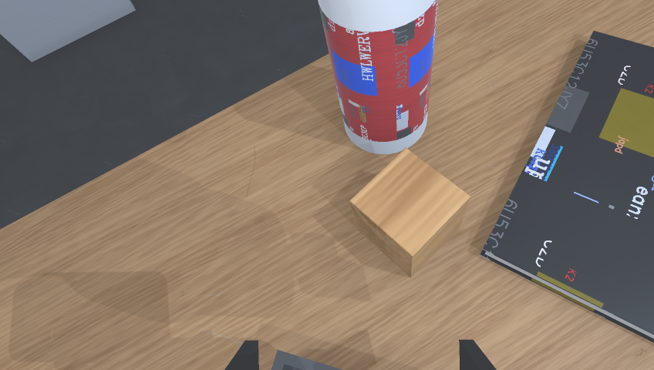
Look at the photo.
If the end effector should aim straight at pixel (301, 207), what in-plane move is needed, in centimeters? -> left by 3.4cm, up by 5.1cm
Is the separation between the bottle near (382, 68) and the tool tip below 30cm? -> yes
If the end effector travels 6cm straight along where it's pointed, does it stop short of pixel (301, 207)? -> yes
How far are the gripper fingertips from the block near (409, 210), in centimeters? -> 7.7cm
remaining TCP advance to pixel (99, 225), in centimeters? -> 11.1cm
